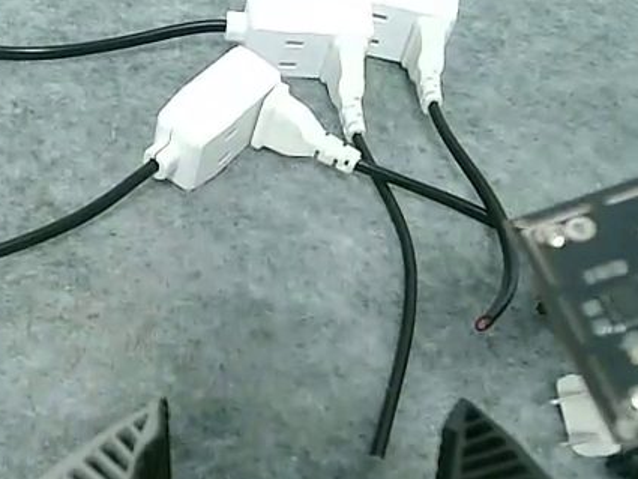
How wide is the white connector seen at (206,123), so I know how far to open the claw? In millimeters, please. A rough figure will do.
roughly 31mm

Whats the length of the white connector seen at (206,123)
In millimeters, please. A rough figure will do.
around 57mm

